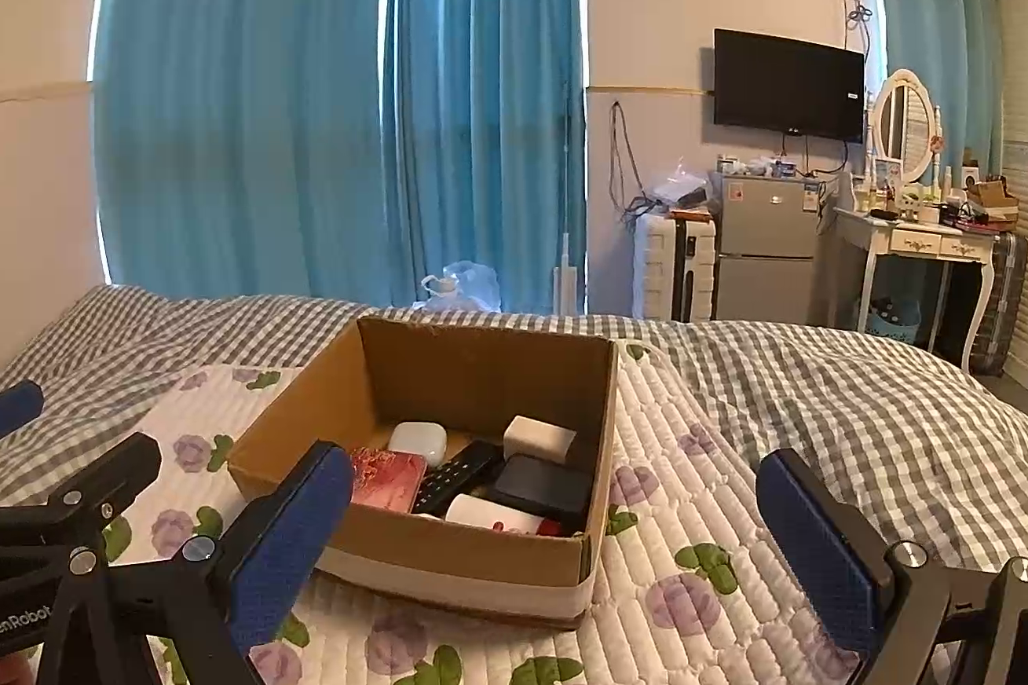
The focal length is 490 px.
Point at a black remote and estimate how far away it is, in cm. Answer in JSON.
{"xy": [464, 470], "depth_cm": 33.6}
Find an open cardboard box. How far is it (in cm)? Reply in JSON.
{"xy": [480, 557], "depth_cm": 21.1}
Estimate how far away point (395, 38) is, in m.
1.92
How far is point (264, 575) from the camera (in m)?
0.06
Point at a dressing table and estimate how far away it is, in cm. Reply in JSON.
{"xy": [920, 243], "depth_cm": 146.9}
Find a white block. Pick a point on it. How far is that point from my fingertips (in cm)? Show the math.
Where the fingertips would meet: pixel (560, 439), depth ≈ 12.9 cm
White block: pixel (539, 439), depth ≈ 33.6 cm
Forward = object depth - fingertip depth = 33.6 - 12.9 = 20.7 cm
Right of the fingertips ≈ -1.4 cm
Down from the fingertips ≈ 5.8 cm
Distance = √(forward² + right² + down²) = √(20.7² + (-1.4)² + 5.8²) = 21.5 cm
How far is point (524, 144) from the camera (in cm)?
209.0
